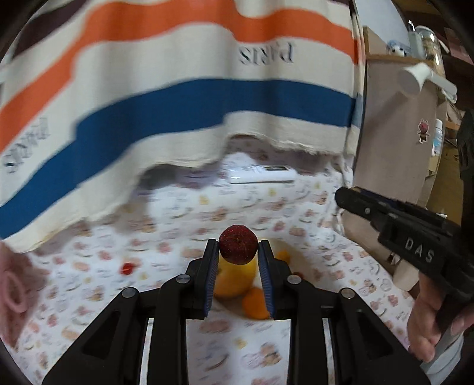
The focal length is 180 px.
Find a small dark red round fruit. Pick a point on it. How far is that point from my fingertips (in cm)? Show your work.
Where the fingertips would meet: at (235, 245), depth ≈ 13.1 cm
Small dark red round fruit: at (237, 241), depth ≈ 11.5 cm
Forward = object depth − fingertip depth = 11.5 − 13.1 = -1.6 cm
Right of the fingertips ≈ 0.1 cm
Down from the fingertips ≈ -0.7 cm
Distance = √(forward² + right² + down²) = √((-1.6)² + 0.1² + (-0.7)²) = 1.7 cm
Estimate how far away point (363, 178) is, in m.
0.39
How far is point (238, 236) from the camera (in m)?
0.12
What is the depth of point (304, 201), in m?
0.41
